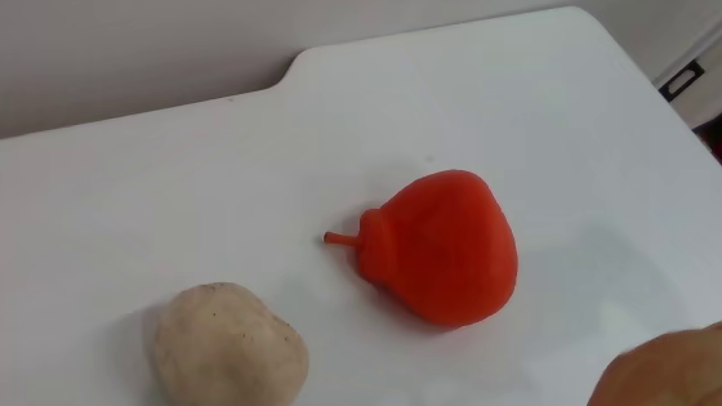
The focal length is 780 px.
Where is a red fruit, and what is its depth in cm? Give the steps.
Pixel: (448, 248)
Opposite edges: (395, 195), (471, 324)
Apparent size = √((471 − 395)² + (324 − 195)²) = 150 px
True size ≈ 8.0 cm
Distance from the camera = focal length × true size / apparent size = 780 × 8.0 / 150 = 41.6 cm
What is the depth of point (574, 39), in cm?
70.2
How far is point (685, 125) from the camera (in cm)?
71.4
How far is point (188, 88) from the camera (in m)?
0.453
